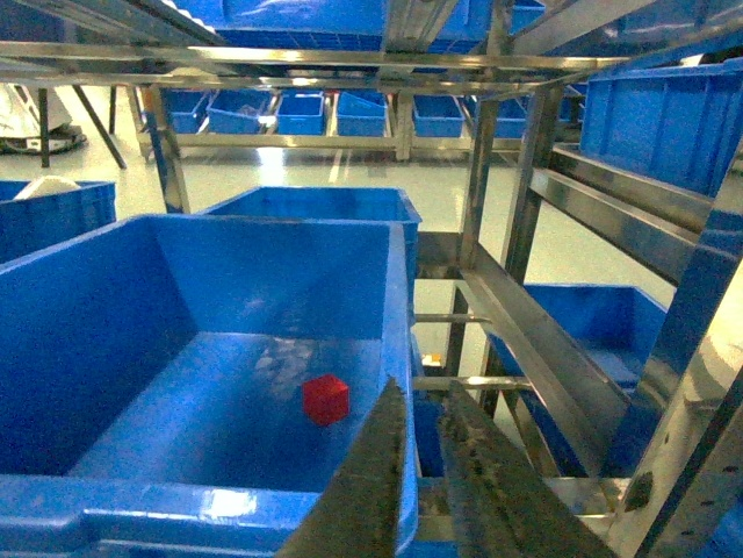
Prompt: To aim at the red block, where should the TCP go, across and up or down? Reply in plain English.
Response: Shift 0.071 meters left and 0.274 meters down.

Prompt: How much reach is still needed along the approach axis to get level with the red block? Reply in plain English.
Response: 0.275 meters or so.

